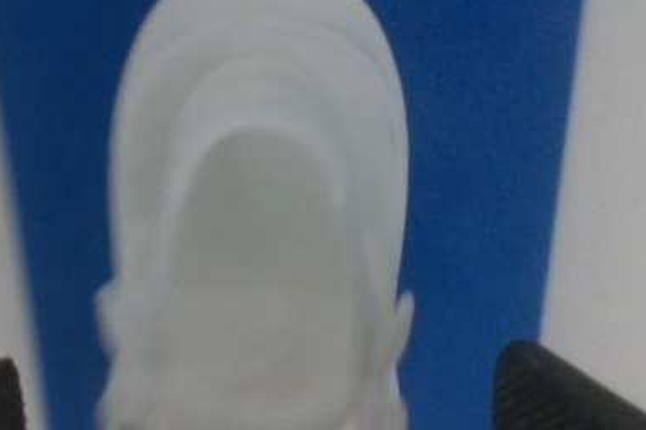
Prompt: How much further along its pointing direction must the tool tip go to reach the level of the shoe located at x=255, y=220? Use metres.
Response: about 0.053 metres

